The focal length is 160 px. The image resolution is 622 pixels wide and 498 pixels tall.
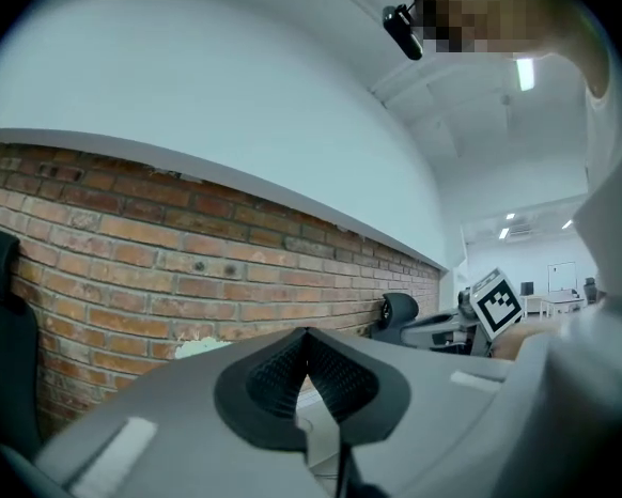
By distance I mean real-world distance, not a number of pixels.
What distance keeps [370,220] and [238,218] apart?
497mm

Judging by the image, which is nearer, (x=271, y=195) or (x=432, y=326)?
(x=432, y=326)

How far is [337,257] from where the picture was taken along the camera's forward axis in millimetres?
688

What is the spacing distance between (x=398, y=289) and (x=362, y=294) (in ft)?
1.396

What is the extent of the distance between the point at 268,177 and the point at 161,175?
31.1 cm

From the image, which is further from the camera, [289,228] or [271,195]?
[289,228]

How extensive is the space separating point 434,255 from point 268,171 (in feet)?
5.222

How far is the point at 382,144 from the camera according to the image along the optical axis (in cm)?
89.0

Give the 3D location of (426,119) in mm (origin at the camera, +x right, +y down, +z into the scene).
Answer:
(1434, -1584, 1409)

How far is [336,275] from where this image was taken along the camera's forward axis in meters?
0.671

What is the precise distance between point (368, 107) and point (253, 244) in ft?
4.063

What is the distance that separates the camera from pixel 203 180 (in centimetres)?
39.7

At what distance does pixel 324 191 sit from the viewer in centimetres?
49.3

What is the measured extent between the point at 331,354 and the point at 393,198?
0.952 metres

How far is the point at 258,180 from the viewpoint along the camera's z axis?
374 mm

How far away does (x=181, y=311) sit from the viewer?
330 millimetres

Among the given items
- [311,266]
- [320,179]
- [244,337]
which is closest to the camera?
[244,337]

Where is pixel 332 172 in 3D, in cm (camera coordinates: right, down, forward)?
(7.8, -26.9, 53.5)

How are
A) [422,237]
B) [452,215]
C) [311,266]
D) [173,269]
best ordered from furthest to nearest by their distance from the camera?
[452,215], [422,237], [311,266], [173,269]

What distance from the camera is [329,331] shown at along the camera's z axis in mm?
100

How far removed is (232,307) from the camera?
41.3 cm

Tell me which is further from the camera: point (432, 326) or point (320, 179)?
point (320, 179)

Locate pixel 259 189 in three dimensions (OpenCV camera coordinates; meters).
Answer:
(-0.142, -0.164, 0.417)
